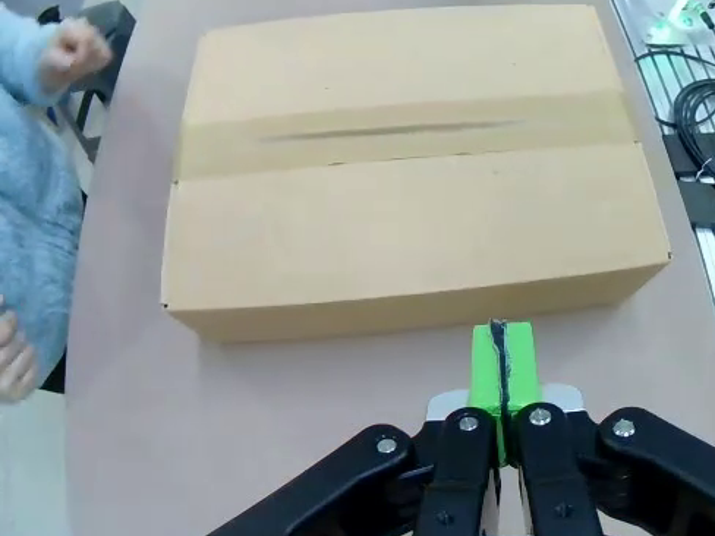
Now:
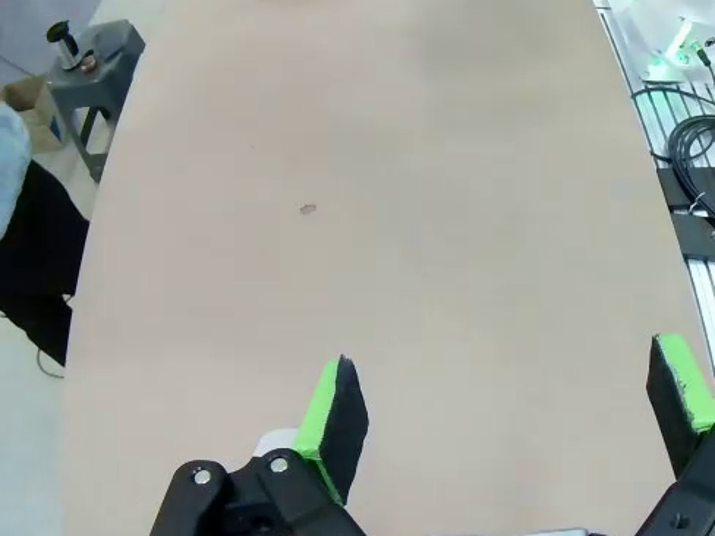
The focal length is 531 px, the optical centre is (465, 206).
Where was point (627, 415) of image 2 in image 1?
[637, 392]
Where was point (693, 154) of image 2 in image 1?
[699, 119]
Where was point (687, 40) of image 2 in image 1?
[690, 2]
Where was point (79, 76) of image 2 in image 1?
hidden
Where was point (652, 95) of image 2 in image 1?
[656, 59]
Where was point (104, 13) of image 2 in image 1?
out of view
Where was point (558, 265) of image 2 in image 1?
[564, 239]
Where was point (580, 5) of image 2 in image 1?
out of view
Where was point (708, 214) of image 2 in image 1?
out of view
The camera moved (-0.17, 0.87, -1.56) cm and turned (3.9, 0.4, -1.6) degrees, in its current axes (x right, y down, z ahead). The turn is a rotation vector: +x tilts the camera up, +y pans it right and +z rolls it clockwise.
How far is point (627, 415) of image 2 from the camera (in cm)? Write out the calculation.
In image 1: (637, 392)
Lens distortion: too large to triangulate
Depth ≈ 41.1 cm
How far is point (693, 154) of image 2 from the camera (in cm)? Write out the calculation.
In image 1: (699, 119)
Lens distortion: too large to triangulate
Depth ≈ 73.6 cm
